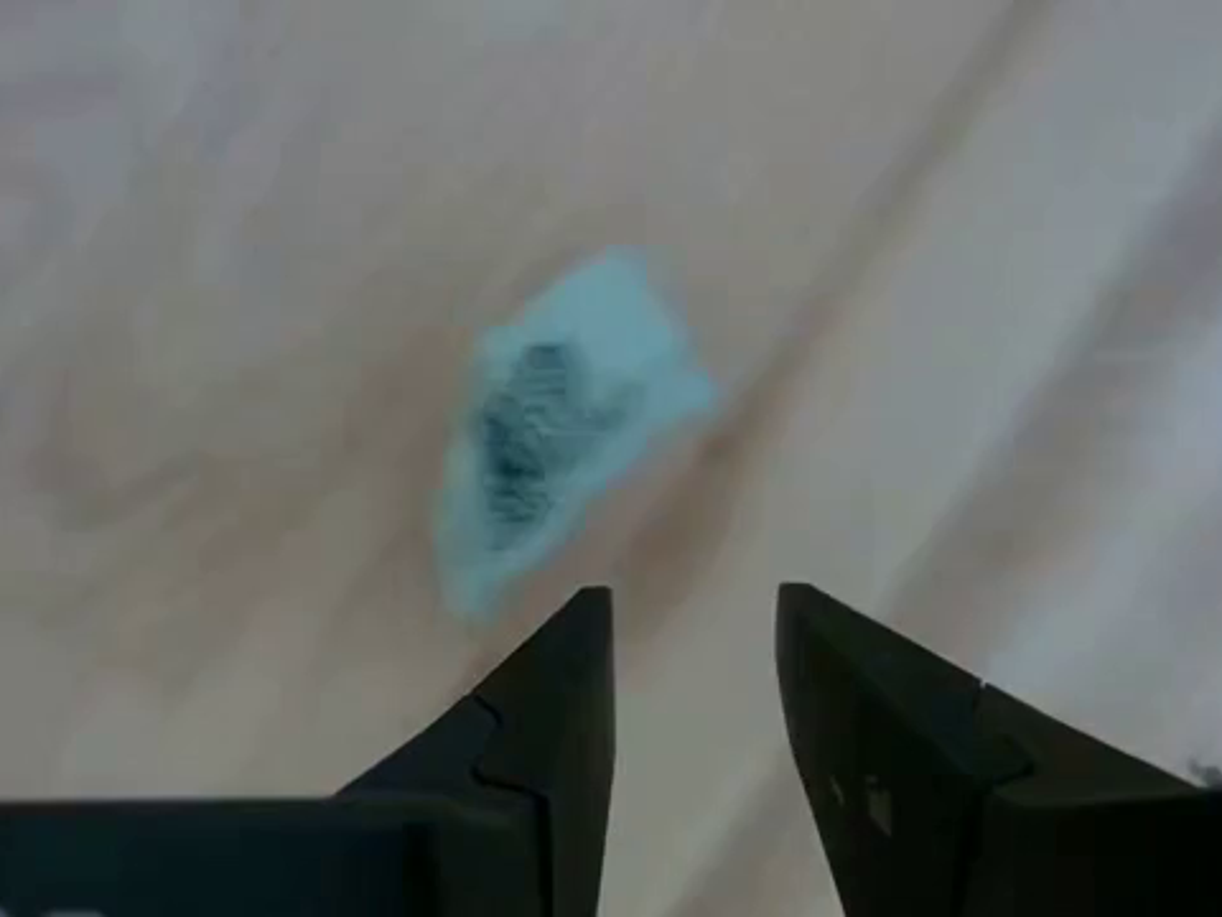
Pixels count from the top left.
How wide does the hand have to open to take the lone packet? I need it in millimetres. Format: JSON
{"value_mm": 31}

Sanity check: how long is the lone packet really? I need it in millimetres. Format: JSON
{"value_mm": 52}

What's the range from the camera to the lone packet? I need it in millimetres. Format: JSON
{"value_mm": 137}

